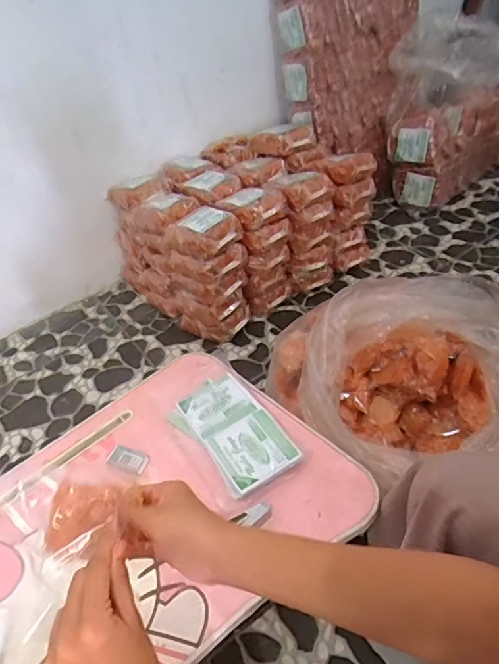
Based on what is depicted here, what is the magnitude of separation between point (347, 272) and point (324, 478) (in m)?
0.762

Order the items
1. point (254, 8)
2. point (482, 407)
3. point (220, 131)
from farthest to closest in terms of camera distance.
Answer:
point (220, 131), point (254, 8), point (482, 407)

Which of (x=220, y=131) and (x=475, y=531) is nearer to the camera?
(x=475, y=531)

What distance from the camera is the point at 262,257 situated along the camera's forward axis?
1110mm

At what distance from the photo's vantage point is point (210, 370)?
73.0cm

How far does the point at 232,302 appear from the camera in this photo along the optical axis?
3.645 ft

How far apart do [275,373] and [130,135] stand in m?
0.739

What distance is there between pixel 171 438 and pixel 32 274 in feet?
2.572

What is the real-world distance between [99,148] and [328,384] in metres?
0.846

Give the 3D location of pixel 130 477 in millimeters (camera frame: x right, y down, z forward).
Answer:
(-155, 190, 627)

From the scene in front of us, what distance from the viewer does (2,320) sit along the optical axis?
48.75 inches

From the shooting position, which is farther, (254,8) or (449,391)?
(254,8)

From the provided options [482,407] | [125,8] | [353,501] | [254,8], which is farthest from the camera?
[254,8]

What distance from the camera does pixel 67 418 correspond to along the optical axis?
1038 millimetres

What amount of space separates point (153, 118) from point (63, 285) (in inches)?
19.35

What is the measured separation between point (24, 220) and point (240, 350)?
60.2cm

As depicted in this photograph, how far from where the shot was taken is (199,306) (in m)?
1.106

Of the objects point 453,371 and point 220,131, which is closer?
point 453,371

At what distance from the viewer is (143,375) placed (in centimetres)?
110.8

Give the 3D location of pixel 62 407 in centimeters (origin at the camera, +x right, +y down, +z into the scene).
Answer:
(-41.3, 16.8, 106.3)

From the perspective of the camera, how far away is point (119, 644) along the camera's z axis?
312 millimetres

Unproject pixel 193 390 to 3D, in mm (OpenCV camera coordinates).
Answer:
(-82, 86, 706)

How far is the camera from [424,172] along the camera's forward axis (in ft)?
4.258
